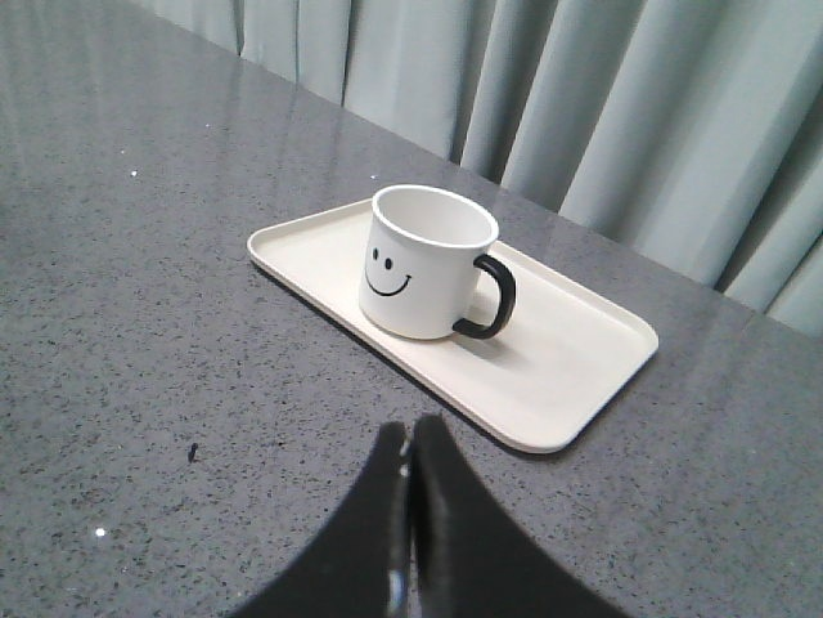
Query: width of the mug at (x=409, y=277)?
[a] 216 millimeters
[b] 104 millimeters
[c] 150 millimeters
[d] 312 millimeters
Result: b
